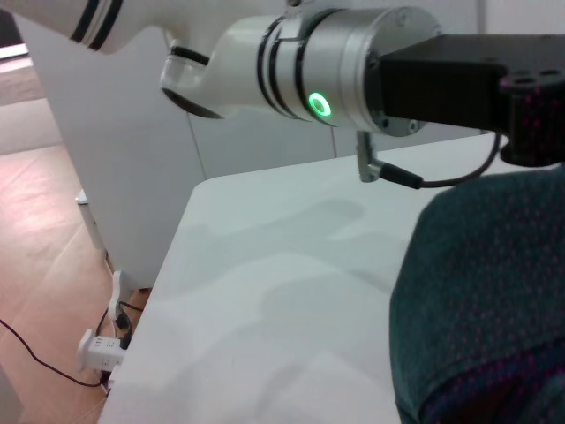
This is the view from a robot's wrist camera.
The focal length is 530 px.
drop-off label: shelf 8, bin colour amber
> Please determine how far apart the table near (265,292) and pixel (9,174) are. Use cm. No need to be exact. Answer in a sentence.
The segment joining the table near (265,292) and pixel (9,174) has a length of 317cm.
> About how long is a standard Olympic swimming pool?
50 metres
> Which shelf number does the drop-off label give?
Shelf 8
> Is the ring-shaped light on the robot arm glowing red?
No, the ring-shaped light is glowing green.
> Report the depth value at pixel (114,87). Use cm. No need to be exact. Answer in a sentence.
Pixel (114,87) has a depth from the camera of 137cm.
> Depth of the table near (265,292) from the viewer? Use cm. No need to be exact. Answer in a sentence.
The camera sees the table near (265,292) at a depth of 42cm.
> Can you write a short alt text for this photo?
A pale robot arm with dark bands reaches over a white table, with dark teal fabric at the right.
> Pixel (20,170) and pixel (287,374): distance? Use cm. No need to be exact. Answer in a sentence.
The distance separating pixel (20,170) and pixel (287,374) is roughly 326cm.
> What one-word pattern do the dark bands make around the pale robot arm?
Stripes
